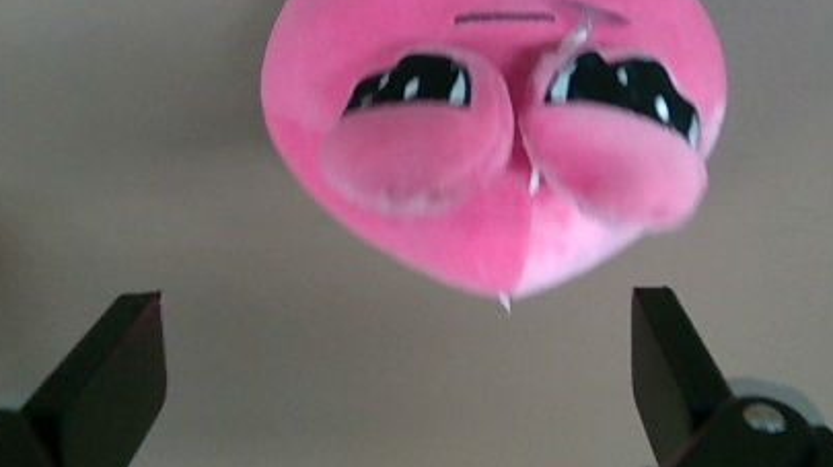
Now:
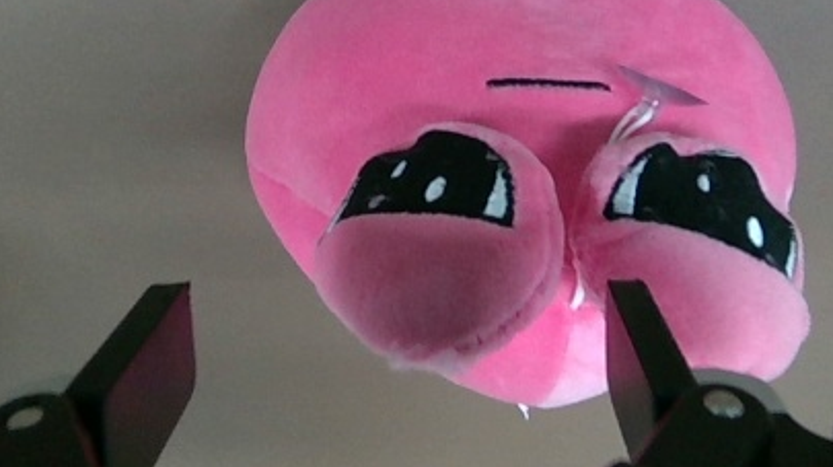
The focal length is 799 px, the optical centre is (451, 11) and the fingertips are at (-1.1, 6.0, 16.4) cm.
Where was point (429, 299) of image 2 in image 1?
[406, 158]
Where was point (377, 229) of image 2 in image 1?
[366, 119]
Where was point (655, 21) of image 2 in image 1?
out of view
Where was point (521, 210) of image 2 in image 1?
[477, 97]
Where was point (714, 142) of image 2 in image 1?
[635, 51]
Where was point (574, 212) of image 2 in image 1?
[522, 103]
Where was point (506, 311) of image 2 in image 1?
[467, 165]
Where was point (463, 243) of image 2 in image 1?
[432, 121]
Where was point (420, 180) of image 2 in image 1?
[399, 83]
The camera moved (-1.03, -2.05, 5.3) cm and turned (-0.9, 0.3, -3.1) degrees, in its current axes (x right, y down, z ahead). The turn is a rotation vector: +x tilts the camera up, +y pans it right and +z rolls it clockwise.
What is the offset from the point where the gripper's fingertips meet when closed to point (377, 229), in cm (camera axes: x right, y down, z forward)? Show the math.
In image 1: (366, 119)
Lens distortion: small
Corrected for the turn = (366, 119) rotated by (0.9, -0.3, 3.1) degrees = (357, 101)
Disparity in y = 101 - 229 = -128 px
Pixels from centre = 101 - 11 = 90 px
Depth = (focal length * move down - pixels from centre * move ahead) / disparity = (799 * (-2.05) - 90 * 5.3) / (-128) = (-1637.95 - 477) / (-128) = -2114.95 / (-128) = 16.5 cm
Right of the camera = (x - centre x) * depth / focal length = (377 - 451) * 16.5 / 799 = -1.5 cm
Down from the camera = (y - centre y) * depth / focal length = (229 - 11) * 16.5 / 799 = 4.5 cm
Offset = (right, down, depth) - fingertips = (-1.5, 4.5, 16.5) - (-1.1, 6.0, 16.4) = (-0.4, -1.5, 0.1) cm
Is that point where the fingertips would close? maybe
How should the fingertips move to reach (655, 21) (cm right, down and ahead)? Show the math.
In image 1: out of view, so can't triangulate
Depth by eye ~ 23.7 cm
Right of the camera = (x - centre x) * depth / focal length = (655 - 451) * 23.7 / 799 = 6.1 cm
Down from the camera = (y - centre y) * depth / focal length = (21 - 11) * 23.7 / 799 = 0.3 cm
Offset = (right, down, depth) - fingertips = (6.1, 0.3, 23.7) - (-1.1, 6.0, 16.4) = (7.2, -5.7, 7.3) cm
Is that point where the fingertips would close? no
